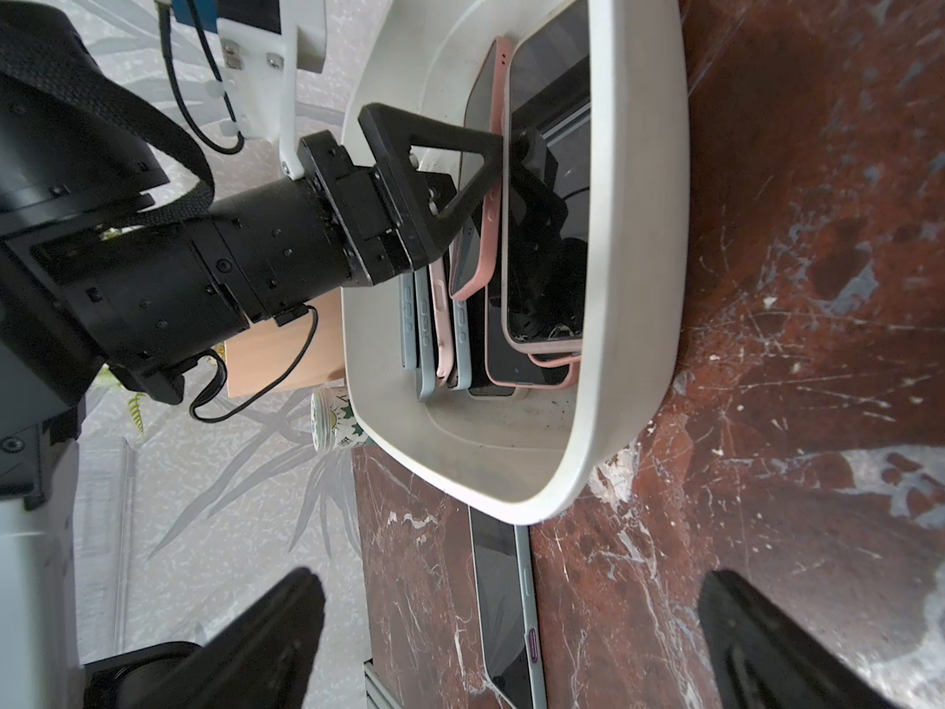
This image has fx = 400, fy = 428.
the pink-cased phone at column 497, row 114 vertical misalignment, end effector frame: up: 4 inches
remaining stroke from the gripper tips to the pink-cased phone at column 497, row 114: 8 inches
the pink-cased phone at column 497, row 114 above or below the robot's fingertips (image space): above
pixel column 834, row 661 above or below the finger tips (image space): below
